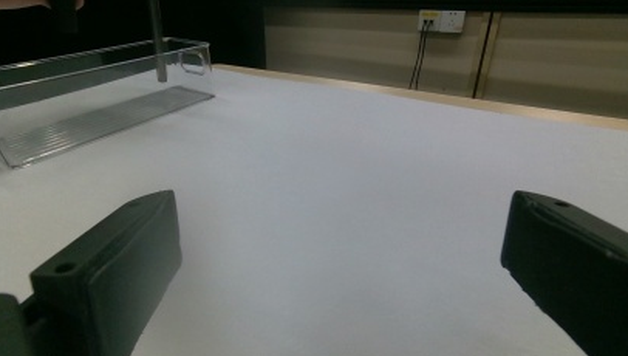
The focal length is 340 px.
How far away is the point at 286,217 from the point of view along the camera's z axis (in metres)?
0.238

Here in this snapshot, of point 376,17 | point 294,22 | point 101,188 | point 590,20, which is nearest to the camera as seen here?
point 101,188

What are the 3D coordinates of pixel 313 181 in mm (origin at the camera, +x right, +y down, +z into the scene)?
(-1, 3, 277)

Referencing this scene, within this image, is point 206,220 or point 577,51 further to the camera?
point 577,51

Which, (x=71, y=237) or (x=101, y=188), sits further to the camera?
(x=101, y=188)

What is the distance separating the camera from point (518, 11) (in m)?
0.941

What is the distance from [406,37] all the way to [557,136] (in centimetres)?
126.2

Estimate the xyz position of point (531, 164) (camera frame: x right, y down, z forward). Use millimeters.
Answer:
(187, -11, 289)

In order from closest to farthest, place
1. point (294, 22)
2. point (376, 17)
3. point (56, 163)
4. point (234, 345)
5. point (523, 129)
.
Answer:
1. point (234, 345)
2. point (56, 163)
3. point (523, 129)
4. point (376, 17)
5. point (294, 22)

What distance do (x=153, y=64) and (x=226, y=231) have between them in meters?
0.268

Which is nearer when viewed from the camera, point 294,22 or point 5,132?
point 5,132

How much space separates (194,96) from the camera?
1.470 feet

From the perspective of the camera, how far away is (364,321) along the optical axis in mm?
166

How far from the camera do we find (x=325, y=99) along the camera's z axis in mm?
454

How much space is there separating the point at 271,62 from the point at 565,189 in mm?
1731

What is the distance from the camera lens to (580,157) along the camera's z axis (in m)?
0.297

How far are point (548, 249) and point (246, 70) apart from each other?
25.35 inches

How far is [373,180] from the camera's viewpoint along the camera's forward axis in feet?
0.909

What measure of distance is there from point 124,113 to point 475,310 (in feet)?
1.284

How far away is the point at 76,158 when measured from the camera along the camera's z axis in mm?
327

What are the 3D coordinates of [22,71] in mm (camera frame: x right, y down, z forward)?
(-319, -116, 362)

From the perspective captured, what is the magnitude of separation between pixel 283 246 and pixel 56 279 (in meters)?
0.164

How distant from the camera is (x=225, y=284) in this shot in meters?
0.189
